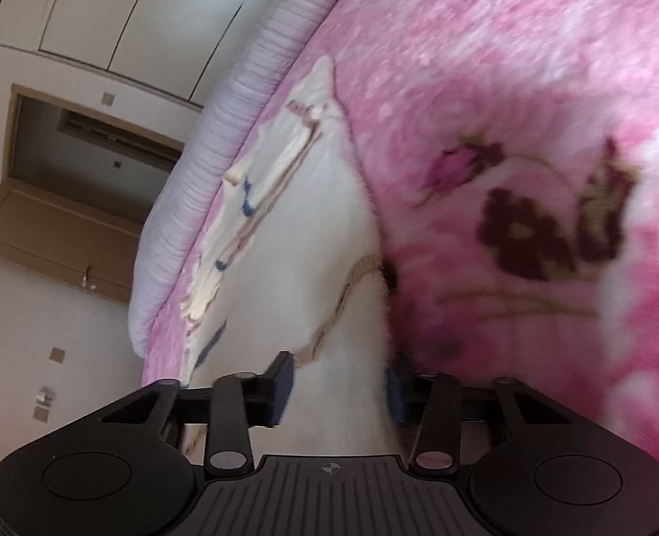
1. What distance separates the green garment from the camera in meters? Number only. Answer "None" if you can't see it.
None
2. Give a pixel on the open wooden door, and its distance along the optical axis in meters. Answer "None" if you can't see it.
(64, 213), 2.03 m
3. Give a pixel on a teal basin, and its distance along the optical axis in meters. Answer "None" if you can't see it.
None
